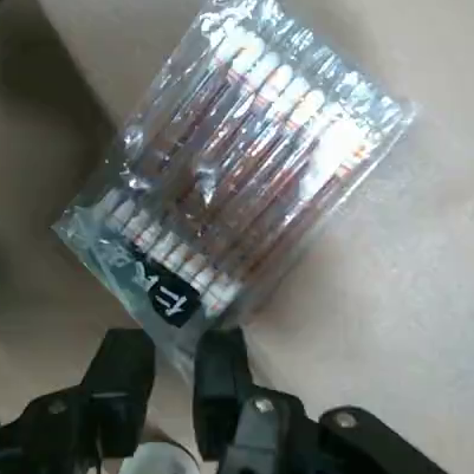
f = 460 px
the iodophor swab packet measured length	111mm
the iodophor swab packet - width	72mm
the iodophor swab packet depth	154mm
